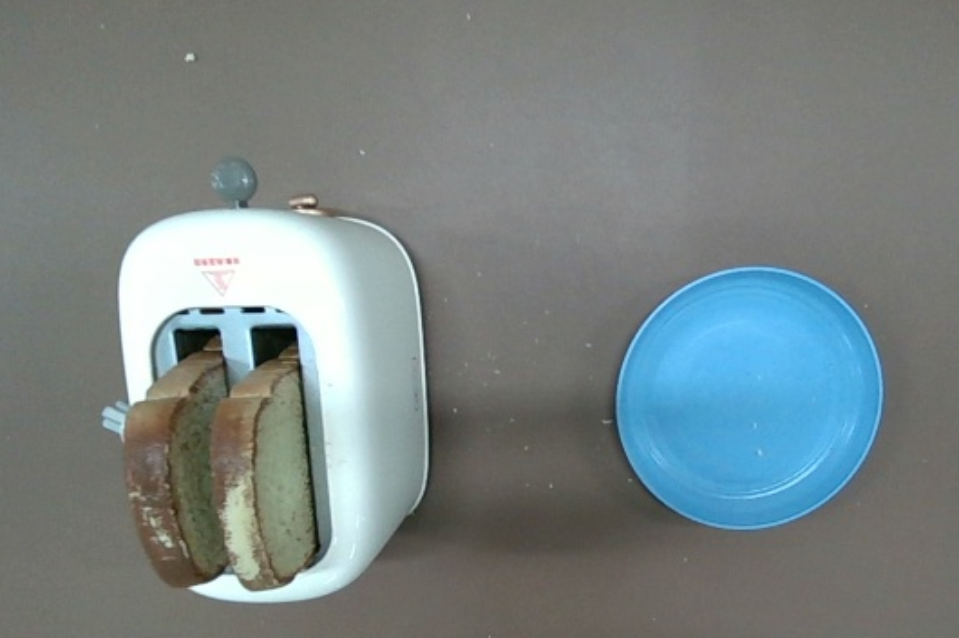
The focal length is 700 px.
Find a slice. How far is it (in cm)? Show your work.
Location: (169, 425)
Endpoints: (175, 367), (175, 586)
Apparent size = 586 - 367 = 219 px
True size: about 10.8 cm
Depth = focal length * true size / apparent size = 700 * 10.8 / 219 = 34.5 cm
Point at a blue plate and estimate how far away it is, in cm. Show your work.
Location: (748, 380)
Endpoints: (617, 398), (882, 398)
Apparent size = 882 - 617 = 265 px
True size: about 19.8 cm
Depth = focal length * true size / apparent size = 700 * 19.8 / 265 = 52.3 cm
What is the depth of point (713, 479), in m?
0.549
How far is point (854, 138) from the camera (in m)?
0.505
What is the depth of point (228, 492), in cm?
31.3
